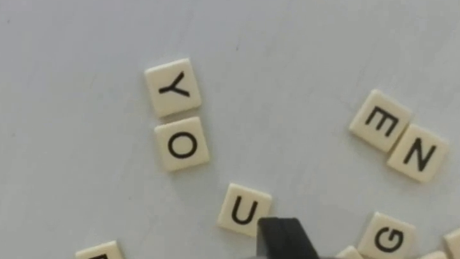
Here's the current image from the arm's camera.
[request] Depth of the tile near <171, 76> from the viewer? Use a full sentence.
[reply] The camera sees the tile near <171, 76> at a depth of 18.0cm.
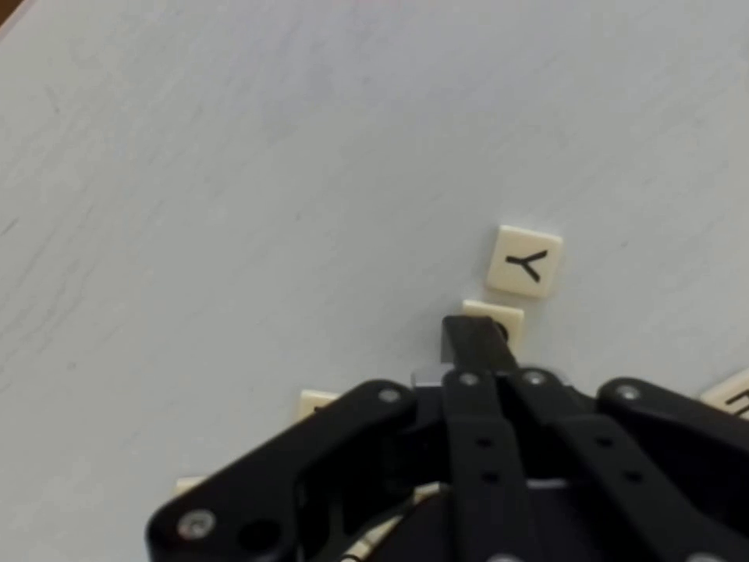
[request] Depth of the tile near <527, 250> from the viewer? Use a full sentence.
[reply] The camera sees the tile near <527, 250> at a depth of 16.6cm.
